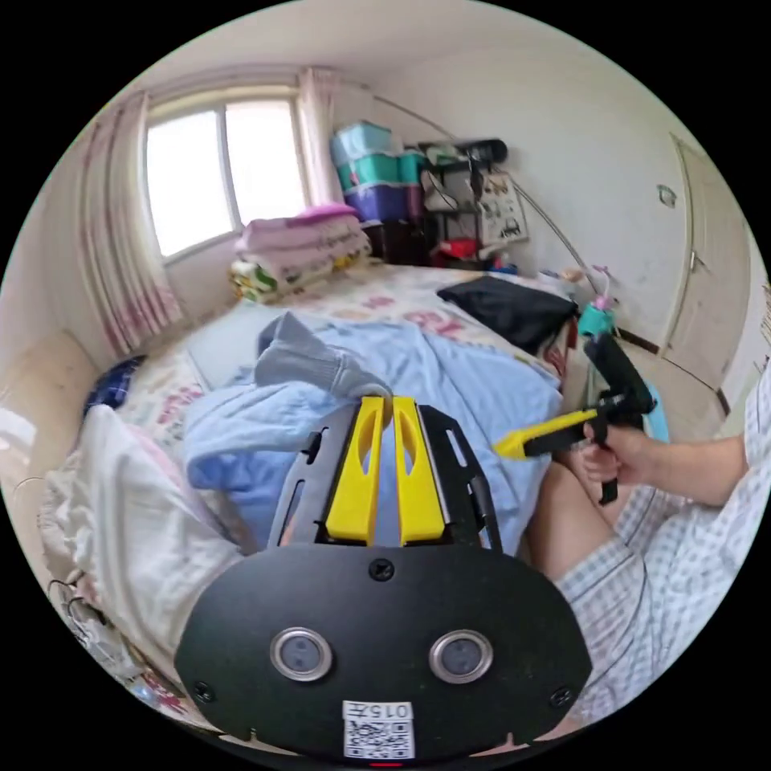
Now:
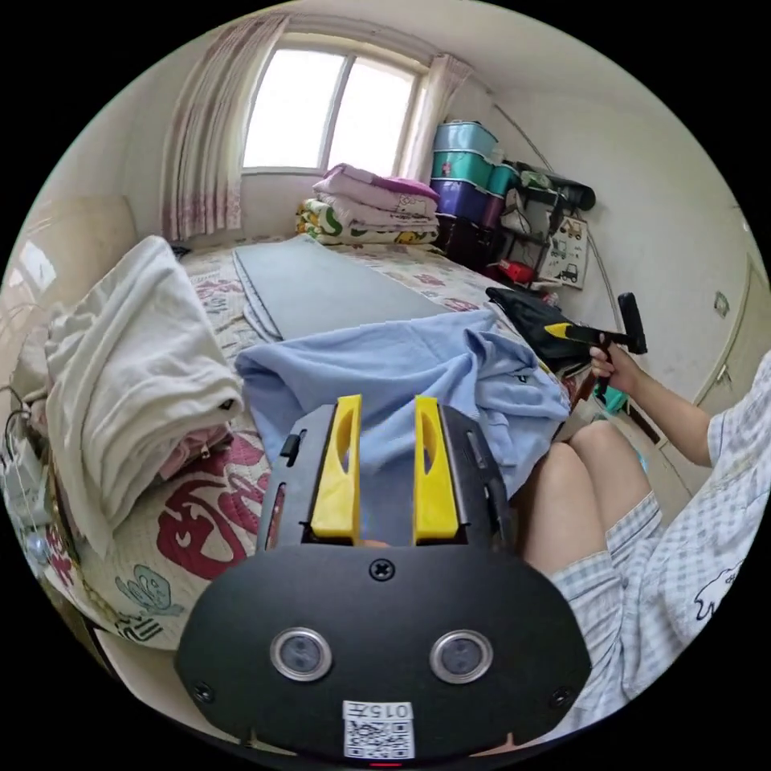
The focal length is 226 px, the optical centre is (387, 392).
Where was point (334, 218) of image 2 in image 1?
[265, 274]
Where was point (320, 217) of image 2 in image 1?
[252, 278]
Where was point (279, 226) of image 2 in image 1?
[219, 297]
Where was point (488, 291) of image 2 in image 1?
[439, 292]
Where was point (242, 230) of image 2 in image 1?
[185, 316]
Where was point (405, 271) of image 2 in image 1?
[352, 302]
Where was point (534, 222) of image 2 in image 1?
[458, 194]
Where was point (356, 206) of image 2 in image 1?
[281, 254]
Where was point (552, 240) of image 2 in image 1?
[482, 204]
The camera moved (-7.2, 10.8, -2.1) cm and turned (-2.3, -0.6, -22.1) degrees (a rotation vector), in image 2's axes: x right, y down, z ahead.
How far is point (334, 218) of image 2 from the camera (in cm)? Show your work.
Match in image 1: (265, 274)
Lens distortion: too large to triangulate
Estimated depth ≈ 122.7 cm
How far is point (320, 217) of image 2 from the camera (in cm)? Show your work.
Match in image 1: (252, 278)
Lens distortion: too large to triangulate
Estimated depth ≈ 122.5 cm
